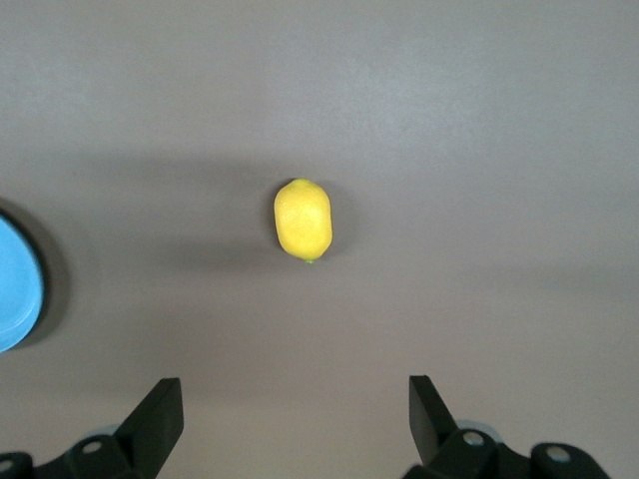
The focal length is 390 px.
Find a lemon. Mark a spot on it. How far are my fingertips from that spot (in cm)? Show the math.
Where the fingertips would meet: at (296, 381), depth ≈ 16.4 cm
Lemon: at (303, 205), depth ≈ 38.3 cm
Ahead = object depth − fingertip depth = 38.3 − 16.4 = 21.9 cm
Right of the fingertips ≈ -0.8 cm
Down from the fingertips ≈ -9.5 cm
Total distance = √(ahead² + right² + down²) = √(21.9² + (-0.8)² + (-9.5)²) = 23.9 cm
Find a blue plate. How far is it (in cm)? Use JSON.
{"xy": [21, 271], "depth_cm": 43.9}
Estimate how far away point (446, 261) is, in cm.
44.8
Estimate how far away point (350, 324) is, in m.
0.468
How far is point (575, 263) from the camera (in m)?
0.449
